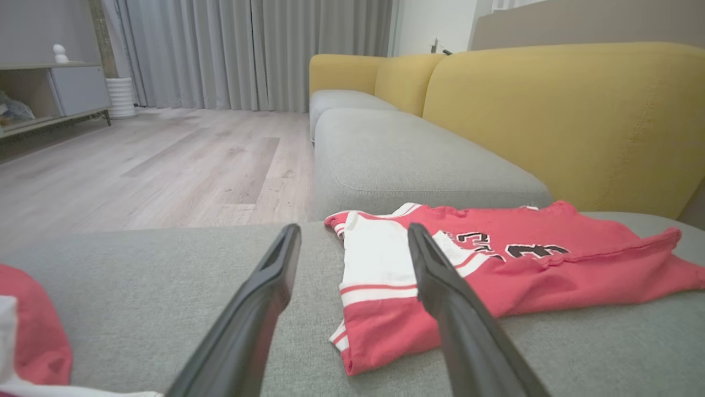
Tell me which of the surface at 61,71 and the surface at 353,42 sits nearer to the lens. Tell me briefly.
The surface at 61,71 is nearer.

Give me the range from the camera to the surface at 104,150. Give it in feet. Tell me briefly.
Around 5.4 ft.

Check: the surface at 288,46 nearer than 4 ft to camera? Yes or no?
No.

What's the camera depth reading for the surface at 193,103? Give it in feet. Tell me briefly.
Roughly 10.2 ft.

